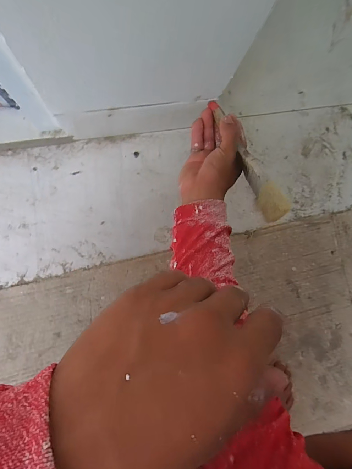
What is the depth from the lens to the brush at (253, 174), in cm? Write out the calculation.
Edges: (207, 104), (282, 217)
True size parallel to the image plane ≈ 18.2 cm
Size in the image = √((282 − 207)² + (217 − 104)²) = 136 px
Focal length ≈ 280 px
Depth = focal length × true size ÷ size in the image = 280 × 18.2 ÷ 136 = 37.5 cm
